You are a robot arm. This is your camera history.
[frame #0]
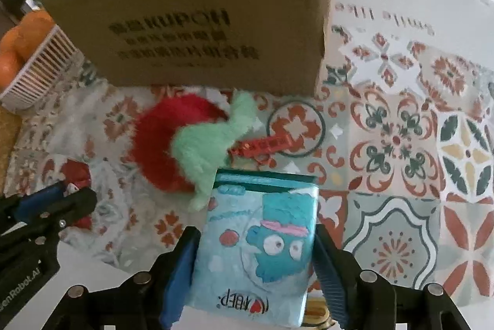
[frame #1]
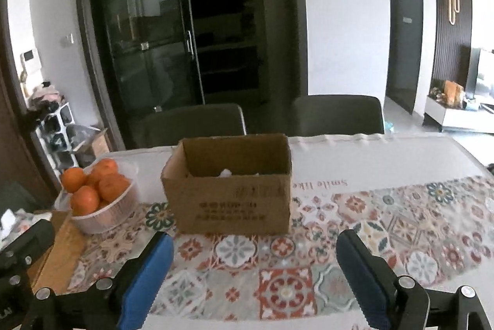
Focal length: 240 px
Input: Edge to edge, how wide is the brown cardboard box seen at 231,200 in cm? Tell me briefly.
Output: The width of the brown cardboard box seen at 231,200 is 22.7 cm.
